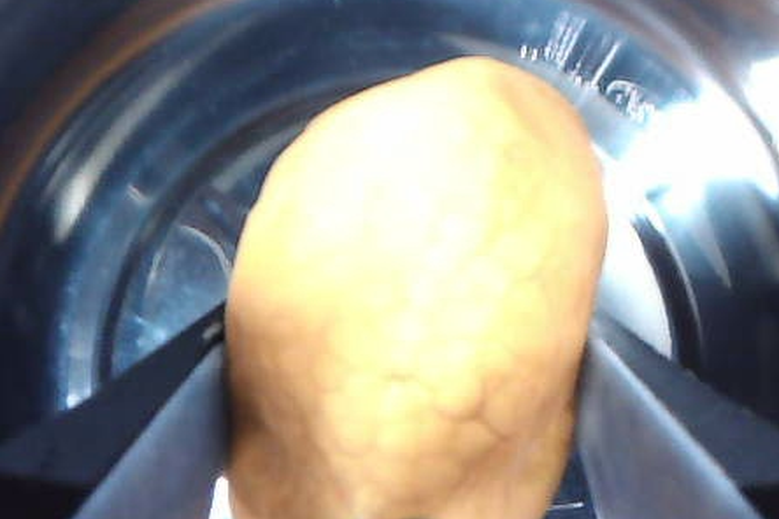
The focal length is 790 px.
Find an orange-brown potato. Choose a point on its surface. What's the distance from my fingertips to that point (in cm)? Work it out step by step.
Where the fingertips would meet: at (404, 321), depth ≈ 13.4 cm
Orange-brown potato: at (418, 312), depth ≈ 9.4 cm
Forward = object depth - fingertip depth = 9.4 - 13.4 = -4.0 cm
Right of the fingertips ≈ 0.2 cm
Down from the fingertips ≈ -0.9 cm
Distance = √(forward² + right² + down²) = √((-4.0)² + 0.2² + (-0.9)²) = 4.1 cm
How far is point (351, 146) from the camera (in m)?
0.107
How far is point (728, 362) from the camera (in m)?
0.168
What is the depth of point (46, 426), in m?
0.089
